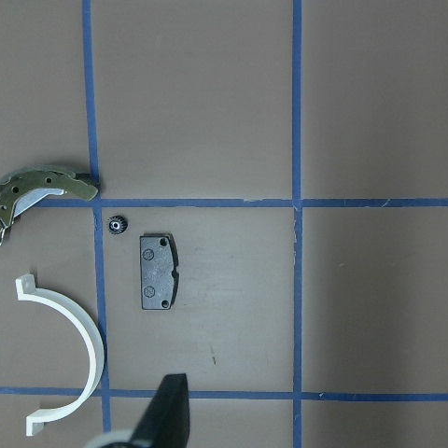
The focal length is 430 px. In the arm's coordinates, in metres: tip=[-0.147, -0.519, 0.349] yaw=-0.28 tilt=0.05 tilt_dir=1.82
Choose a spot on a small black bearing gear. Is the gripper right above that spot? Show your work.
Small black bearing gear: at (118, 223)
Spot straight below the gripper: (304, 253)
Gap right in the picture ≈ -0.219 m
Gap up in the picture ≈ 0.042 m
Picture right, in the arm's axes = (cos(yaw), sin(yaw)) = (cos(-0.28), sin(-0.28)) = (0.961, -0.276)
Picture up, in the arm's axes = (-sin(yaw), cos(yaw)) = (0.276, 0.961)
Move = gap right × picture right + gap up × picture up = -0.219 × (0.961, -0.276) + 0.042 × (0.276, 0.961) = (-0.199, 0.101) m
New position = tip + move = (-0.147, -0.519) + (-0.199, 0.101) = (-0.346, -0.418) m
Distance to move = √((-0.199)² + 0.101²) = 0.223 m
Lined up (within 0.02 m)? 0.223 ≥ 0.02, so no
